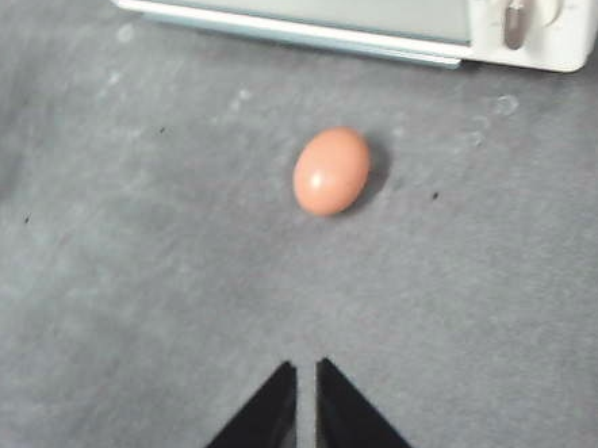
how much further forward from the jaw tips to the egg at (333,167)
Around 24.5 cm forward.
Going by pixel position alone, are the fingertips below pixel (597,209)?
Yes.
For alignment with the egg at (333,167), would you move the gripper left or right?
Right, no doubt.
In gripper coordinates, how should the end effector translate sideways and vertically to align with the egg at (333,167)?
Go 1.8 cm right and 2.2 cm down.
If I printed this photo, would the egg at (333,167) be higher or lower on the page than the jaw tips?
In the photo, the egg at (333,167) appears higher than the jaw tips.
